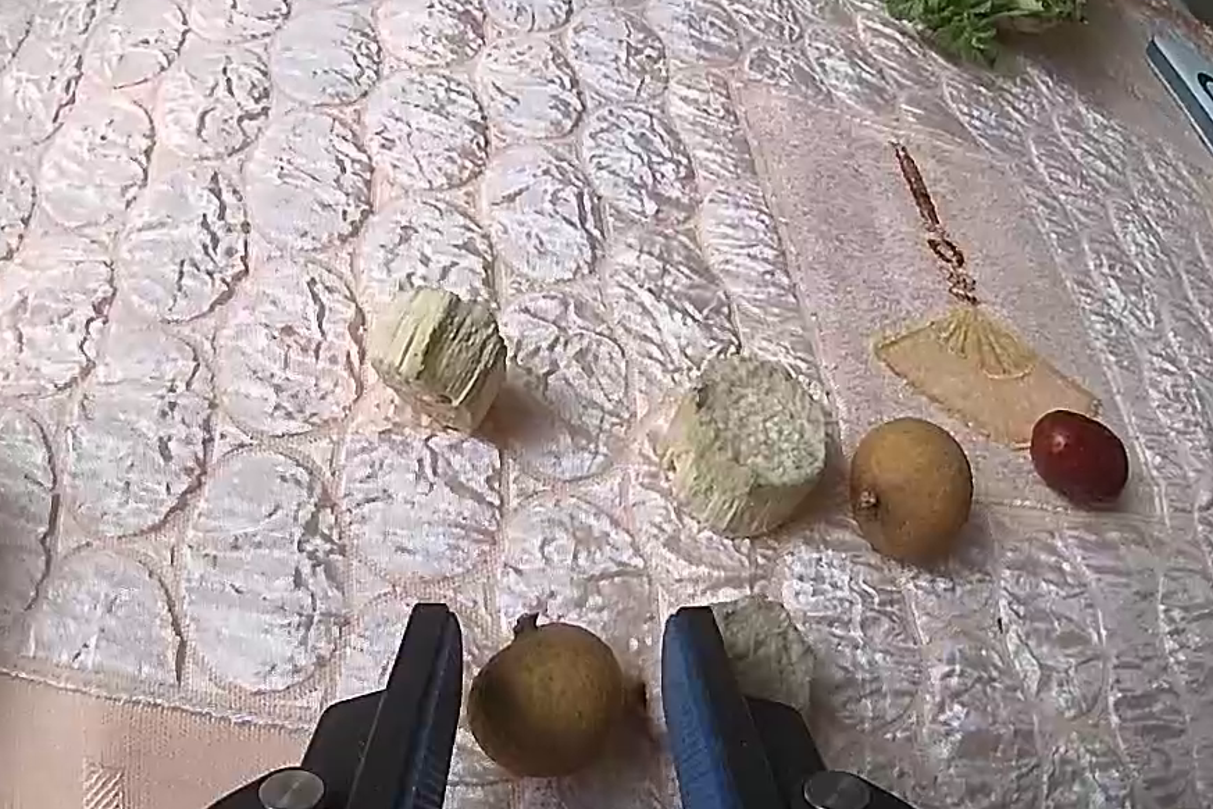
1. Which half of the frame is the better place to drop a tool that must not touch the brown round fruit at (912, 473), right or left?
left
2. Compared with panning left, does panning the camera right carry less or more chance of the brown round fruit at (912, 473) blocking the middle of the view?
more
